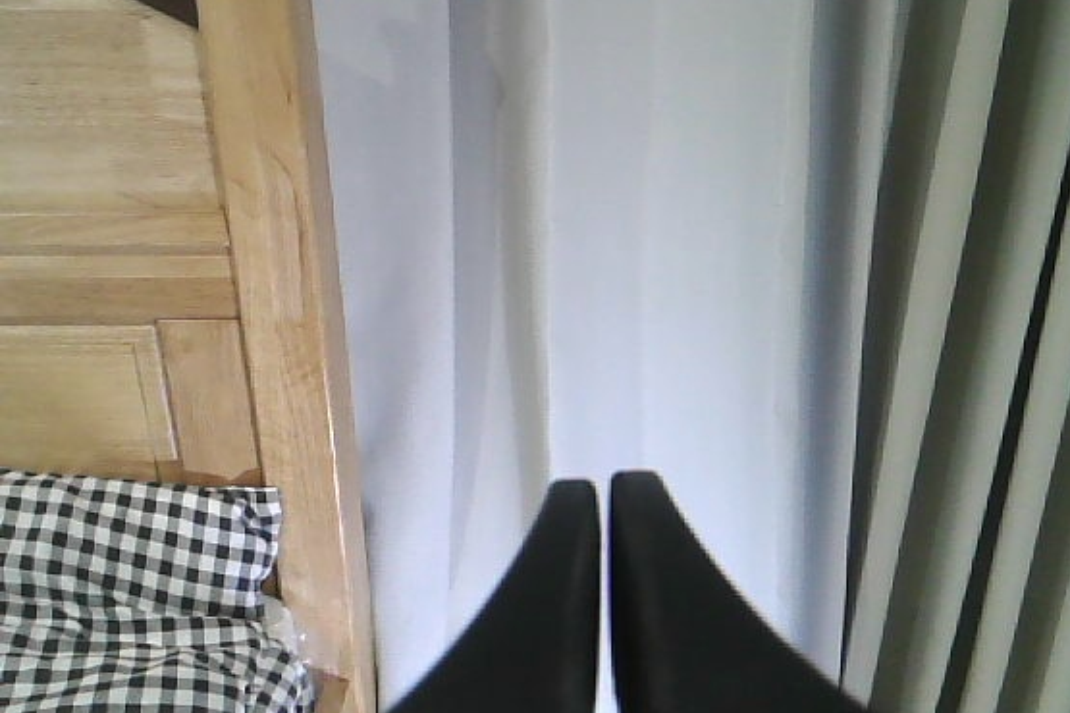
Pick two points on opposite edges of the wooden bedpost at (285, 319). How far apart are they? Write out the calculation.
Real size ≈ 7.4 cm
Opposite edges: (243, 324), (342, 313)
Size in pixels = √((342 − 243)² + (324 − 313)²) = 100 px
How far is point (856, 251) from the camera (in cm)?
89.5
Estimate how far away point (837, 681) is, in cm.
109.8
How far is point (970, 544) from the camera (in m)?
1.04
